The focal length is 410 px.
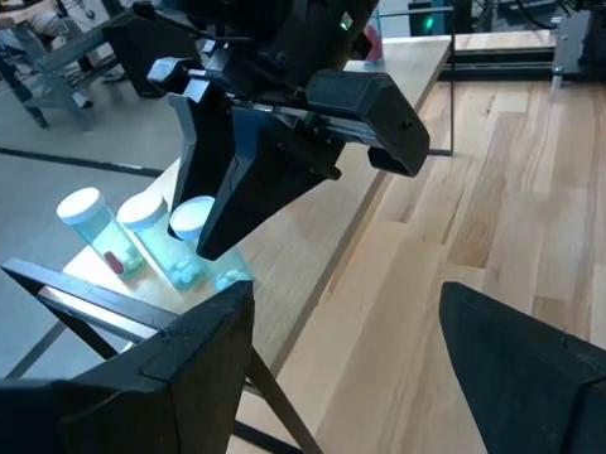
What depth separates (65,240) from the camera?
216.2 centimetres

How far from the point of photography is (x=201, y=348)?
0.224ft

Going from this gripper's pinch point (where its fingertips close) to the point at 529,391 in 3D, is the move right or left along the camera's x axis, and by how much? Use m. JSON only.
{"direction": "right", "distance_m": 0.025}

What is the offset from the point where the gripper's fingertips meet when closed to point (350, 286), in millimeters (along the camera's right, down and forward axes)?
(34, 41, 302)

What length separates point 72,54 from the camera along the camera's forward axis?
318.1cm

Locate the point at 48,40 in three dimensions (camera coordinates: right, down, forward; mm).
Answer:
(-1942, -1424, 3184)

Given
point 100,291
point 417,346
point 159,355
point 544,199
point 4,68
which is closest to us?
point 159,355

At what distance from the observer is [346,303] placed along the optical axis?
1.305 feet

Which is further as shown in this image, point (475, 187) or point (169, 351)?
point (475, 187)

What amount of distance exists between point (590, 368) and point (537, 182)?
0.450m

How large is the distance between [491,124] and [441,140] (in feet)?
0.240

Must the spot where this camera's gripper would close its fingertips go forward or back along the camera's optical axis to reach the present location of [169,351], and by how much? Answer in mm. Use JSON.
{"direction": "back", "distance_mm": 42}

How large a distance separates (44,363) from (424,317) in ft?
5.679

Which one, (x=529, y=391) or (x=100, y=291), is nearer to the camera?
(x=529, y=391)

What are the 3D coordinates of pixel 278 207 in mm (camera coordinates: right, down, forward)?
(-13, -10, 214)

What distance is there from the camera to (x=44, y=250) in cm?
214.0

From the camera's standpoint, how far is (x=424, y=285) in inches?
15.31

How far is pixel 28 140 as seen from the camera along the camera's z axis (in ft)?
10.783

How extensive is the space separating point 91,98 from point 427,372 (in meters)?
4.046

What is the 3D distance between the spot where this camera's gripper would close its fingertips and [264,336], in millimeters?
122

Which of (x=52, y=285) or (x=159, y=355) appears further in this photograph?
(x=52, y=285)

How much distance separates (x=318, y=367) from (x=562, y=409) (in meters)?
0.310

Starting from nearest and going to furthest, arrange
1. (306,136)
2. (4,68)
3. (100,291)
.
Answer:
(306,136) < (100,291) < (4,68)

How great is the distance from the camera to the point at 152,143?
106.91 inches

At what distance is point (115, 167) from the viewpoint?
2.600 meters

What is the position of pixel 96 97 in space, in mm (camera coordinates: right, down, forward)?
(-1809, -1137, 3648)

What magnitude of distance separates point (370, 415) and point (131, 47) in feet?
11.121
